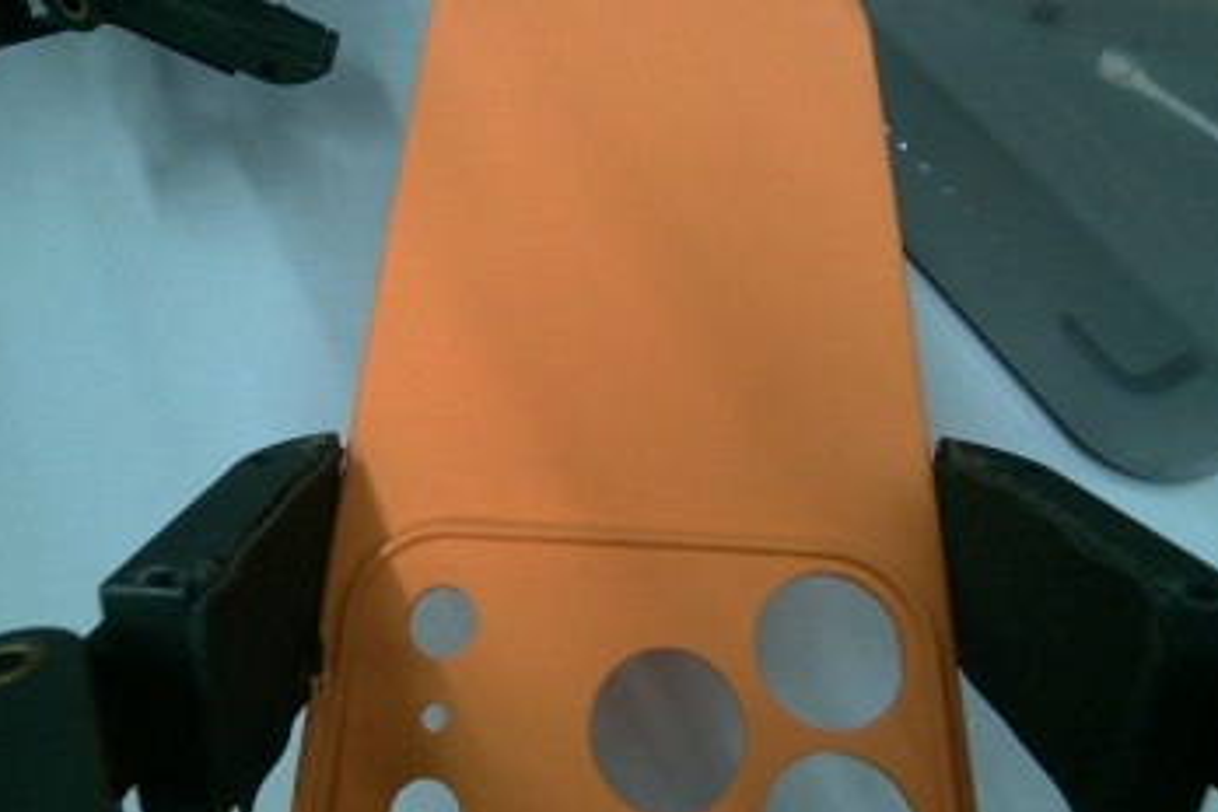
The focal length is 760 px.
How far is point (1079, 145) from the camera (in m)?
0.18
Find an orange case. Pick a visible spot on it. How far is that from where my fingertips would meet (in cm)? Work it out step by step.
Where the fingertips would meet: at (615, 463), depth ≈ 11.2 cm
Orange case: at (642, 432), depth ≈ 8.6 cm
Forward = object depth − fingertip depth = 8.6 − 11.2 = -2.6 cm
Right of the fingertips ≈ 0.1 cm
Down from the fingertips ≈ -0.5 cm
Distance = √(forward² + right² + down²) = √((-2.6)² + 0.1² + (-0.5)²) = 2.6 cm
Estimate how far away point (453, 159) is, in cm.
10.3
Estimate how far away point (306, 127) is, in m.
0.20
